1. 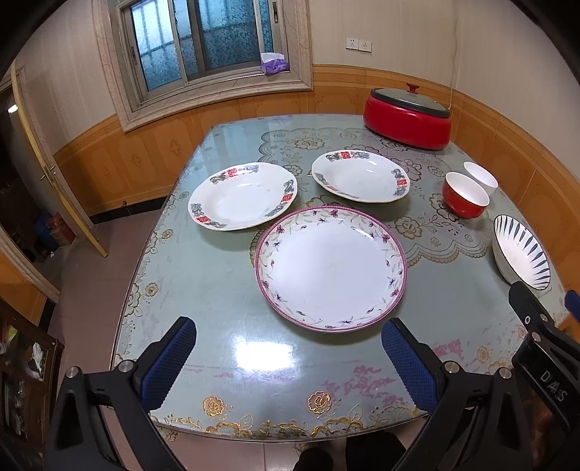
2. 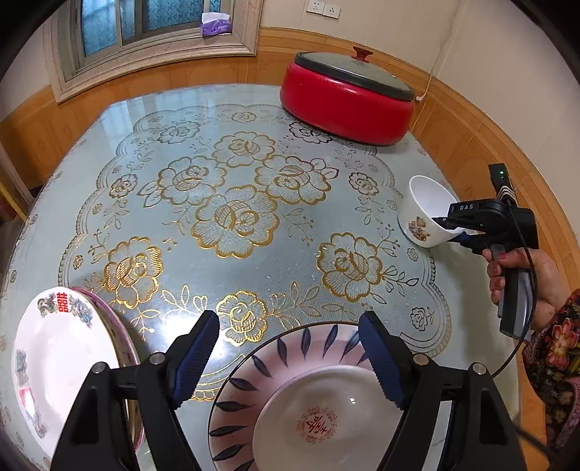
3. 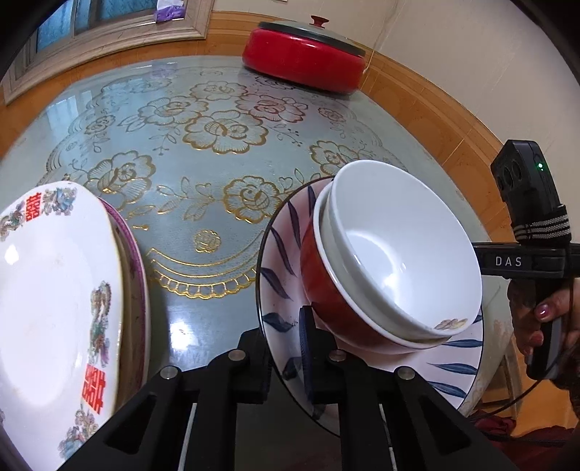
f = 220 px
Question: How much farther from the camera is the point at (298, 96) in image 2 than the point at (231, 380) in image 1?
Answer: 14.0 cm

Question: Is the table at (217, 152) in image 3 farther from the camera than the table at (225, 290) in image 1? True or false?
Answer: false

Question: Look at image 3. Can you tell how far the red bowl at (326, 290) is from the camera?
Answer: approximately 9.9 cm

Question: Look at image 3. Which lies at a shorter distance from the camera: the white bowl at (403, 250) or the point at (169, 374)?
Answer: the point at (169, 374)

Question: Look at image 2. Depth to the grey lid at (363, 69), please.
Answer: approximately 30.4 cm

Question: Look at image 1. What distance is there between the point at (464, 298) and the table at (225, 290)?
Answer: approximately 35.1 cm

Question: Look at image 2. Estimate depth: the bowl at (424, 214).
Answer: approximately 23.6 cm

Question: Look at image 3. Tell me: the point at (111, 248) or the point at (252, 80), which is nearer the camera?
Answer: the point at (111, 248)

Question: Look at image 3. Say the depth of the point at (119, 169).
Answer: approximately 16.6 cm

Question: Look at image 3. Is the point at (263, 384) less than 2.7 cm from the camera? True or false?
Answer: false

